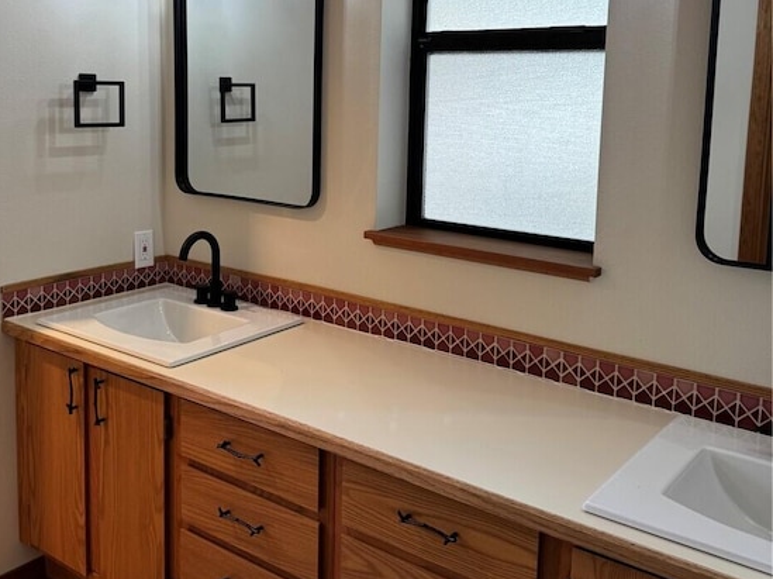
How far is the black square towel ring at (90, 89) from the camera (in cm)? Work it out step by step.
Edges: (94, 74), (94, 129)
Physical size ≈ 17.5 cm
Apparent size = 129 − 74 = 55 px
Focal length ≈ 850 px
Depth = focal length × physical size ÷ apparent size = 850 × 17.5 ÷ 55 = 270.5 cm
